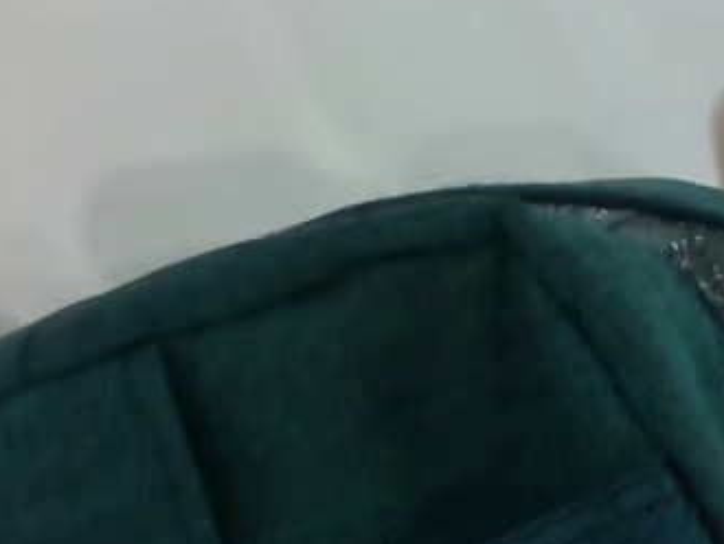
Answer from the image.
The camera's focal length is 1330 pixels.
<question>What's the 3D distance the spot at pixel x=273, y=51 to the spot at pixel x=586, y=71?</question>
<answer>About 19.7 centimetres</answer>
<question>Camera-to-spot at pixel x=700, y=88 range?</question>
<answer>About 70.0 centimetres</answer>
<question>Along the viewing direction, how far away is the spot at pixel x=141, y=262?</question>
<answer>About 40.6 centimetres</answer>
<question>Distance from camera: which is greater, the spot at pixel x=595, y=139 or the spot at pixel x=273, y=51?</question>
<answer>The spot at pixel x=595, y=139</answer>
